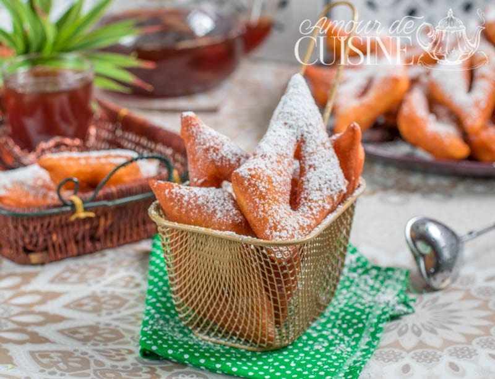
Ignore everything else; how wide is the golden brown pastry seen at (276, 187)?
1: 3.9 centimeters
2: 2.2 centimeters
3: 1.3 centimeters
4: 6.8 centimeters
4: 6.8 centimeters
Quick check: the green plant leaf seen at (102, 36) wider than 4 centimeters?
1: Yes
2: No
2: No
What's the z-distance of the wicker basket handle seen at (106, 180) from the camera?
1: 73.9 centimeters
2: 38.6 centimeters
1: 73.9 centimeters
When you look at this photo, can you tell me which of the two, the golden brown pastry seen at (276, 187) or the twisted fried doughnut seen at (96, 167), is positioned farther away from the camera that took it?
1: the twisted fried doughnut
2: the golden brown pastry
1: the twisted fried doughnut
